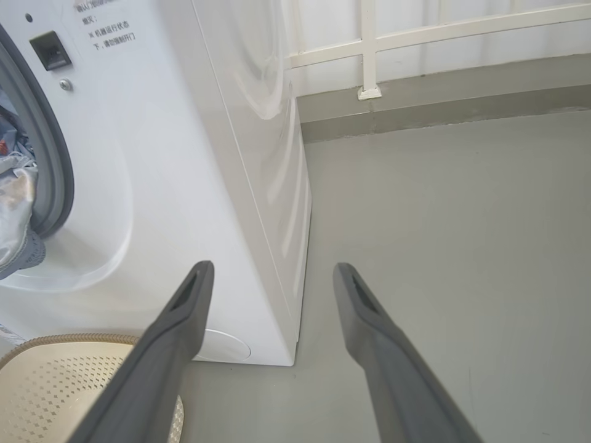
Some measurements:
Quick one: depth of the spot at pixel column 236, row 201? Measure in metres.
It's roughly 0.244 metres from the lens.

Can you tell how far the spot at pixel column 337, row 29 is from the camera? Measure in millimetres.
860 millimetres.

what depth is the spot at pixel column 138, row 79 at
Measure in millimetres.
Somewhere near 174 millimetres.

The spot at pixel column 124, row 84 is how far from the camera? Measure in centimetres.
Depth: 17.7 centimetres.

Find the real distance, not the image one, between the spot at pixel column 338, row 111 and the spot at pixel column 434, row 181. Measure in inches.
Somewhere around 14.6 inches.

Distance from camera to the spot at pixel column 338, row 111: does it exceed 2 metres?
no

